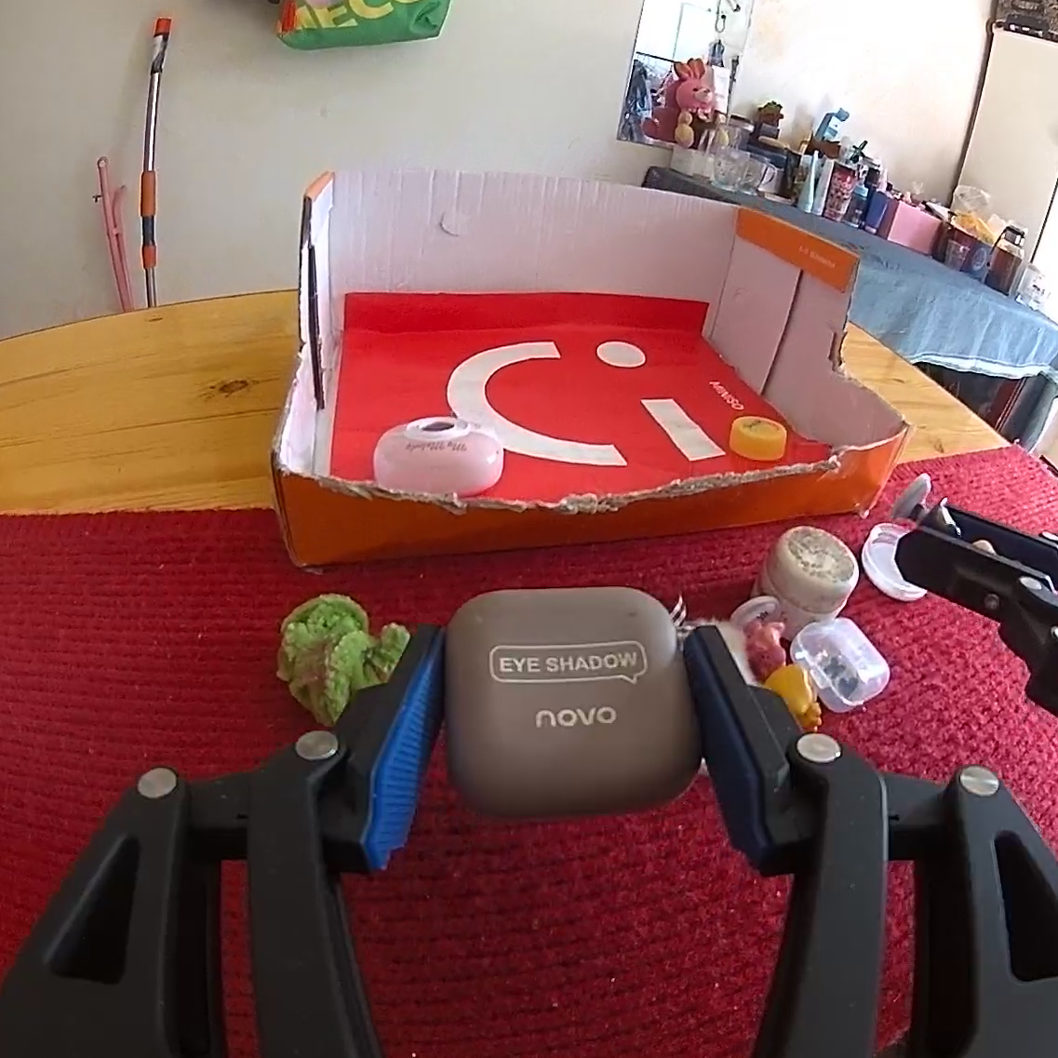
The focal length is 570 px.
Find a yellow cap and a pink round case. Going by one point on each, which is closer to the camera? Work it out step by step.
Yellow cap: pixel (759, 437), depth ≈ 27.3 cm
Pink round case: pixel (436, 456), depth ≈ 20.6 cm
Depths: 20.6 < 27.3
Closer to the camera: pink round case
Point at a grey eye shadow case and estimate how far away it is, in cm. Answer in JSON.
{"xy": [571, 701], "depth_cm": 9.7}
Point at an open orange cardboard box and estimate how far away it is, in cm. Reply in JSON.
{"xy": [567, 515], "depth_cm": 19.3}
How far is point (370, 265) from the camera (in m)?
0.32
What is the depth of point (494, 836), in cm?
13.2
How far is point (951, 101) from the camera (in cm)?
123.5
